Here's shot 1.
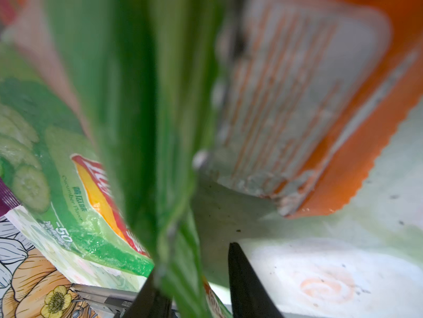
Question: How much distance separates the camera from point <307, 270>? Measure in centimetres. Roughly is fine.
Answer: Approx. 10 centimeters

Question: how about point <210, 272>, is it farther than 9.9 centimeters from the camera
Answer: Yes

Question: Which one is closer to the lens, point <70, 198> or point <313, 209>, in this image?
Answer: Point <313, 209>

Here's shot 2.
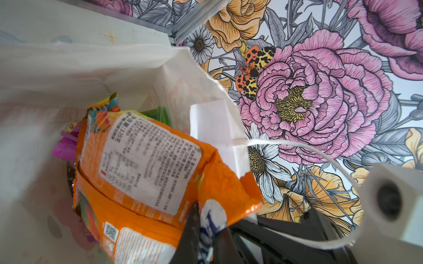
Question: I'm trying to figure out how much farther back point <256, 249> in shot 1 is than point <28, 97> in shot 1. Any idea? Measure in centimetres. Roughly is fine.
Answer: Approx. 3 centimeters

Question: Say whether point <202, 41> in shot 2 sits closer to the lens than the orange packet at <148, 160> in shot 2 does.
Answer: No

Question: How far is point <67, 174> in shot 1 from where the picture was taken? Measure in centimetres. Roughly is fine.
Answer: Approx. 10 centimeters

